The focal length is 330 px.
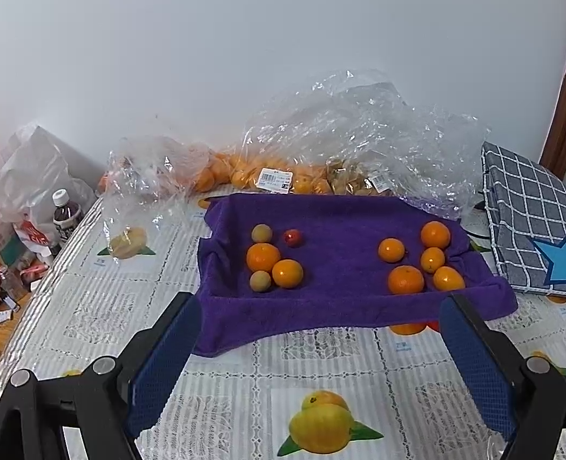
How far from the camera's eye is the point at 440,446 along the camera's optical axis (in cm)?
21.7

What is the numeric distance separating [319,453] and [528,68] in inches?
29.81

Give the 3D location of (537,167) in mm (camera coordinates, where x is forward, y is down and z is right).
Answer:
(508, -118, 501)

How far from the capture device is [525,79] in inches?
20.04

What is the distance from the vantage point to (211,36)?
49.9cm

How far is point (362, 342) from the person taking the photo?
1.062 feet

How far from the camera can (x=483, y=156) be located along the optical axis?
53.5 cm

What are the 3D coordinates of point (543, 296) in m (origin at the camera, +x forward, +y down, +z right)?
(0.347, 0.100, 0.353)

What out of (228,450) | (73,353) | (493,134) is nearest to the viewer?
(228,450)

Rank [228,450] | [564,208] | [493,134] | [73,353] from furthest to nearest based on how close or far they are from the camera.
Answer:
[493,134]
[564,208]
[73,353]
[228,450]

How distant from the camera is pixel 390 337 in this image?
1.073 ft

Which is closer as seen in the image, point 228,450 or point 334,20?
point 228,450

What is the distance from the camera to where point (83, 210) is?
546mm

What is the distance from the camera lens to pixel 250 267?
0.389 meters

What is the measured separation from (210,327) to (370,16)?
53.4cm

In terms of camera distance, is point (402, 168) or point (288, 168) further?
point (288, 168)

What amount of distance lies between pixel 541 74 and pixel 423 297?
1.963 feet

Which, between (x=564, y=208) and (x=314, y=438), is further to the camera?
(x=564, y=208)

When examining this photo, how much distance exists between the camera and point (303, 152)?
57.3 centimetres

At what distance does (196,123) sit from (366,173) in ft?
1.093

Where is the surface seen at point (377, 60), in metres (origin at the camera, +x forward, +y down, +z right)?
(0.520, -0.303, 0.164)

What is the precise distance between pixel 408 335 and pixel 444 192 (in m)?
0.261

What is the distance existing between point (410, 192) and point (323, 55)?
282mm
